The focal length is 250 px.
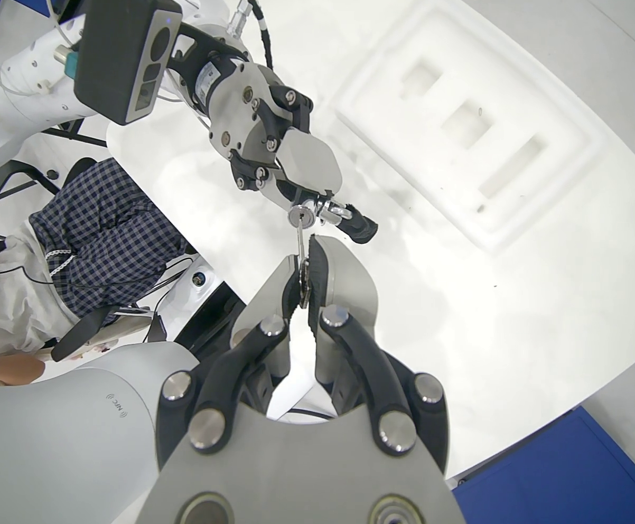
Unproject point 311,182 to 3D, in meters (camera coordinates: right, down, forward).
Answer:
(-0.005, -0.054, 0.168)

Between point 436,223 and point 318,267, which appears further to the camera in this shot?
point 436,223

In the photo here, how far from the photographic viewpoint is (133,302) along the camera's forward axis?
741 mm

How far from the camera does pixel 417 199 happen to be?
0.395m

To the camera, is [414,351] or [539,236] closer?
[539,236]

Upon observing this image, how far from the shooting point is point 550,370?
1.261 feet

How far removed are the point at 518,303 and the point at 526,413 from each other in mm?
193

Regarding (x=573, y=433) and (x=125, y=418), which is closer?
(x=125, y=418)

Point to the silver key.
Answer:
[300, 241]

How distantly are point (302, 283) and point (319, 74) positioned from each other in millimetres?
420

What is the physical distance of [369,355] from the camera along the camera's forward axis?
76 millimetres

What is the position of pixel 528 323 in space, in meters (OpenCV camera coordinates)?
(0.328, 0.097, 0.383)

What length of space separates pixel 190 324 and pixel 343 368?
916 mm

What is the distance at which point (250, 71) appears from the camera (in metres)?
0.182

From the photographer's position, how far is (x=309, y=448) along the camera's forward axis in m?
0.058

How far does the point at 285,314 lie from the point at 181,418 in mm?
45

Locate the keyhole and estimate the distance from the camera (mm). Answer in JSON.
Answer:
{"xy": [300, 213], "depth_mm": 170}

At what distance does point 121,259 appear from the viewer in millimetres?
626

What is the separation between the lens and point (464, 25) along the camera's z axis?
31.0 centimetres
